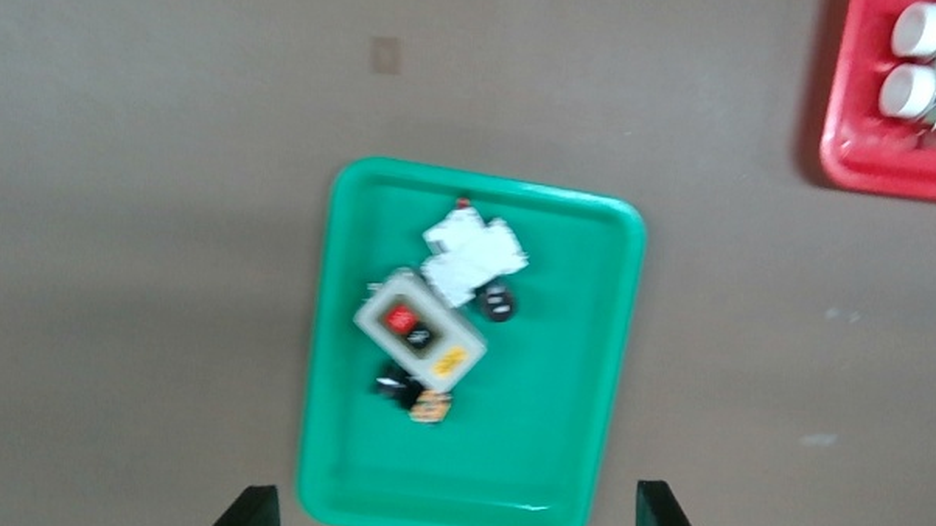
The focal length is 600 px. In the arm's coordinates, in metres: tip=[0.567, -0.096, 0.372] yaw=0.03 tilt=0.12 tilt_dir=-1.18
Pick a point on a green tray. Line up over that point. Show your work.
Green tray: pixel (502, 473)
Spot straight below the gripper: (469, 262)
Error right in the image ≈ 0.026 m
Error up in the image ≈ -0.208 m
Image right, in the arm's axes = (cos(yaw), sin(yaw)) = (cos(0.03), sin(0.03)) = (1.000, 0.030)
Image up, in the arm's axes = (-sin(yaw), cos(yaw)) = (-0.030, 1.000)
Move = error right · image right + error up · image up = 0.026 · (1.000, 0.030) + (-0.208) · (-0.030, 1.000) = (0.032, -0.207) m
Goal = tip + move = (0.567, -0.096) + (0.032, -0.207) = (0.599, -0.303) m
Distance to move = √(0.032² + (-0.207)²) = 0.209 m
Lined up to begin with (within 0.02 m)? 0.209 ≥ 0.02, so no
